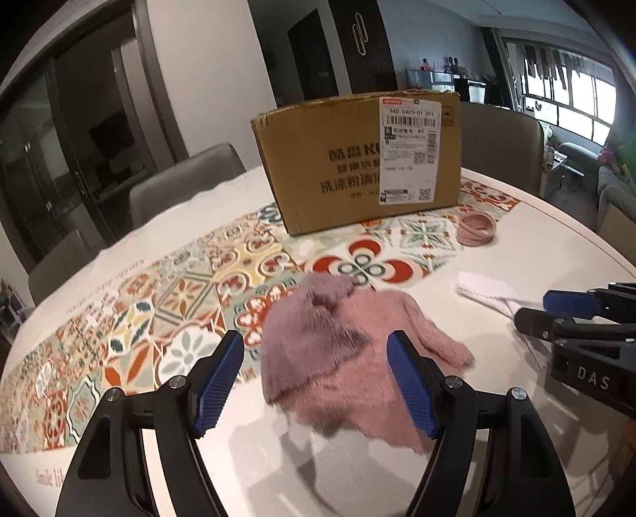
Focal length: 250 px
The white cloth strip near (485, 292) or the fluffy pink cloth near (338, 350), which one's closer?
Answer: the fluffy pink cloth
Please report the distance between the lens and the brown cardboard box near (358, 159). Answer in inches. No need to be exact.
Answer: 9 in
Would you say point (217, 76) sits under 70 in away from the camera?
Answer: yep
